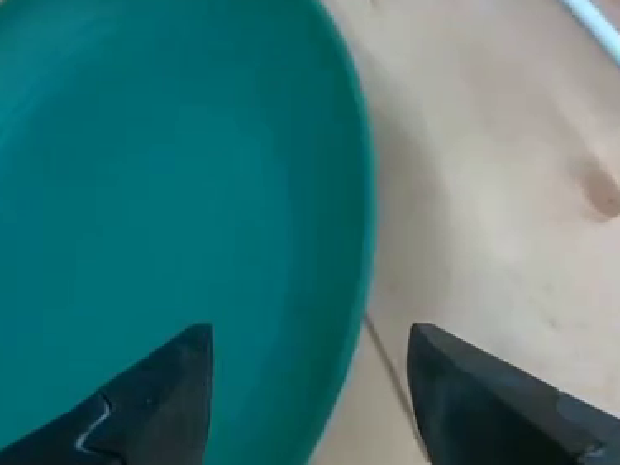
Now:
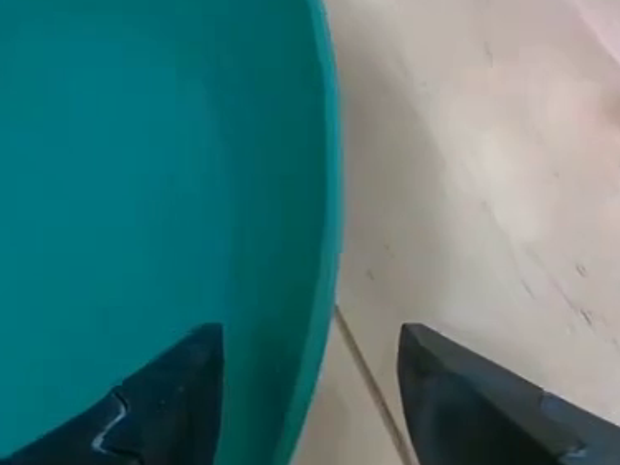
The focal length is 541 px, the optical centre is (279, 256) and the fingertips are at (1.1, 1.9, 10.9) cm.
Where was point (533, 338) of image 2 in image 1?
[512, 339]
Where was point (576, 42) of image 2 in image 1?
[551, 120]
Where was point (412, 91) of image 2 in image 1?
[427, 148]
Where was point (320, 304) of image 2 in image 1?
[355, 310]
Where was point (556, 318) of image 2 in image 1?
[530, 324]
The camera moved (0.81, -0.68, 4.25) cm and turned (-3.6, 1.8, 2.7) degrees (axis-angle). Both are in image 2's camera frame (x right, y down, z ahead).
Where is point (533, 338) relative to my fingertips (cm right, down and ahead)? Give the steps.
In image 1: (512, 339)
Lens distortion: small
Corrected for the turn = (512, 339) rotated by (3.6, -1.8, -2.7) degrees = (493, 293)
Disparity in y = 293 - 338 = -45 px
Pixels from centre = 293 - 256 = 37 px
Depth = (focal length × move down - pixels from centre × move ahead) / disparity = (541 × (-0.68) - 37 × 4.25) / (-45) = (-367.88 - 157.25) / (-45) = -525.13 / (-45) = 11.7 cm
Right of the camera = (x - centre x) × depth / focal length = (533 - 279) × 11.7 / 541 = 5.5 cm
Down from the camera = (y - centre y) × depth / focal length = (338 - 256) × 11.7 / 541 = 1.8 cm
Offset = (right, down, depth) - fingertips = (5.5, 1.8, 11.7) - (1.1, 1.9, 10.9) = (4.4, -0.1, 0.8) cm
Would the fingertips close on that exact spot? maybe
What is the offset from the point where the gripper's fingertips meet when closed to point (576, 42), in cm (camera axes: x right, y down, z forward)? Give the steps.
In image 1: (551, 120)
Lens distortion: small
Corrected for the turn = (551, 120) rotated by (3.6, -1.8, -2.7) degrees = (527, 73)
Disparity in x = 527 - 576 = -49 px
Pixels from centre = 527 - 279 = 248 px
Depth = (focal length × move right - pixels from centre × move ahead) / disparity = (541 × 0.81 - 248 × 4.25) / (-49) = (438.21 - 1054) / (-49) = -615.79 / (-49) = 12.6 cm
Right of the camera = (x - centre x) × depth / focal length = (576 - 279) × 12.6 / 541 = 6.9 cm
Down from the camera = (y - centre y) × depth / focal length = (42 - 256) × 12.6 / 541 = -5.0 cm
Offset = (right, down, depth) - fingertips = (6.9, -5.0, 12.6) - (1.1, 1.9, 10.9) = (5.8, -6.9, 1.7) cm
Would the fingertips close on that exact spot? no
